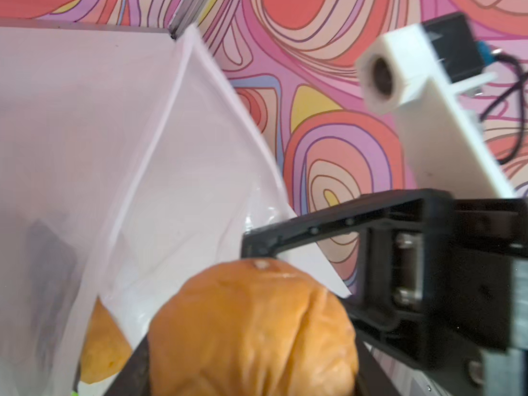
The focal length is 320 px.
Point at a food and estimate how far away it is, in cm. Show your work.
Position in the image: (253, 353)
Edges: (150, 357), (357, 357)
Apparent size = 357 - 150 = 207 px
Actual size ≈ 4.8 cm
Depth = focal length × actual size / apparent size = 320 × 4.8 / 207 = 7.4 cm
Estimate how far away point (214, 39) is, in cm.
72.2
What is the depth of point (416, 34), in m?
0.15
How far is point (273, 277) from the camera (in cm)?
7.9
